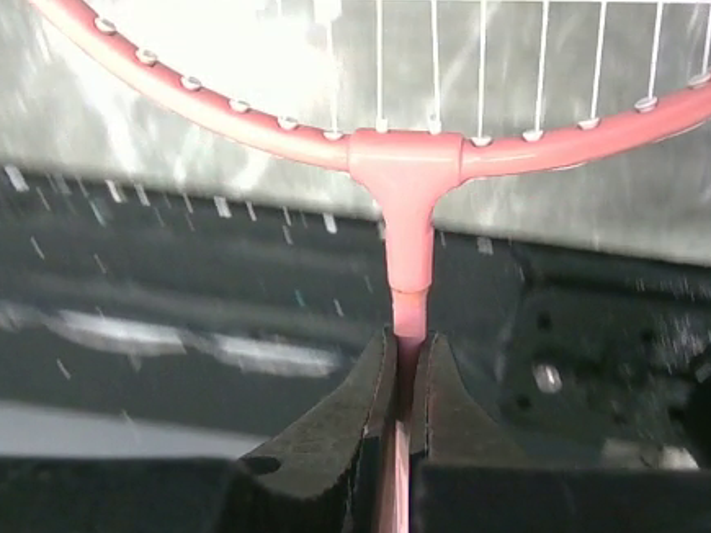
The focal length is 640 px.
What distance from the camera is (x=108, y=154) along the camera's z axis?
9.81 inches

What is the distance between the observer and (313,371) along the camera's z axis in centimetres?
27.6

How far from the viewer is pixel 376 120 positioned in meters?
0.224

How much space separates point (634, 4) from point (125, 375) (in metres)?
0.251

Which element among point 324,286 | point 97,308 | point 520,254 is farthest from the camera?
point 97,308

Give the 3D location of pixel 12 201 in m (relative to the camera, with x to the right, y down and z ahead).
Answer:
(-0.132, -0.025, 0.266)

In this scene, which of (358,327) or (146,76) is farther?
(358,327)

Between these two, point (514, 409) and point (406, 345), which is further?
point (514, 409)

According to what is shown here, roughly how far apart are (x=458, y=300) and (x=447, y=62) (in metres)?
0.090

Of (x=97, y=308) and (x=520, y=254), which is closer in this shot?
(x=520, y=254)

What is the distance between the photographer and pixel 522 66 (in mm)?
206

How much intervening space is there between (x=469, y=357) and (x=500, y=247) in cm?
5.0

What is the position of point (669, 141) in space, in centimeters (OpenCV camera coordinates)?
(10.7, -4.3, 20.8)

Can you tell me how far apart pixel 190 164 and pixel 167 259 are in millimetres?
42

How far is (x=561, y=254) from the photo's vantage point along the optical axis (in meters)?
0.233

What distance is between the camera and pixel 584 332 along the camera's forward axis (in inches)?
9.51

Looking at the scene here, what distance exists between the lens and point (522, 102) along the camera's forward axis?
0.211 metres

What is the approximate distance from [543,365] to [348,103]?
0.416ft

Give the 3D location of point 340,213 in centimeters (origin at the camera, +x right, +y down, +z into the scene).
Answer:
(-0.5, -2.0, 24.3)

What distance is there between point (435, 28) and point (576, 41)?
1.79 inches

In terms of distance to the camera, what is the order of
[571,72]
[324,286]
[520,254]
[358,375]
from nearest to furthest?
[358,375] < [571,72] < [520,254] < [324,286]

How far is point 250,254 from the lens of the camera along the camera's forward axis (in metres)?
0.257

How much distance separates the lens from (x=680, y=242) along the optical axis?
223 mm
